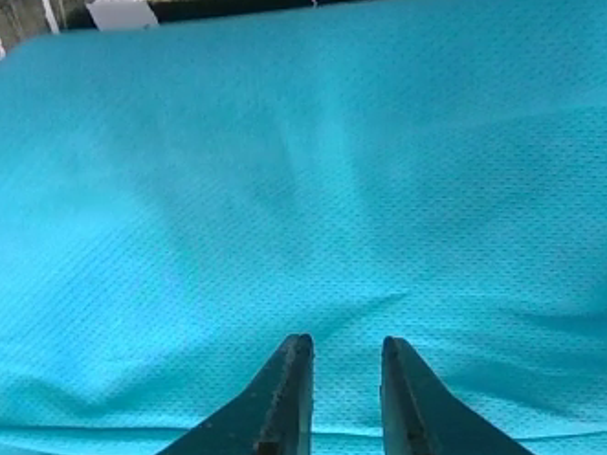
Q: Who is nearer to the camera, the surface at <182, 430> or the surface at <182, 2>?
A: surface at <182, 2>
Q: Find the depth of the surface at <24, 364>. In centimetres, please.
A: 18.3
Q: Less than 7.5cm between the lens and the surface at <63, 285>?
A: no
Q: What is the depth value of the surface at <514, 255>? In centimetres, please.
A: 15.6
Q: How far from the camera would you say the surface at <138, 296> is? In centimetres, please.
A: 17.2
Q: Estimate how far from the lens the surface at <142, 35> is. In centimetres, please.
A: 15.0
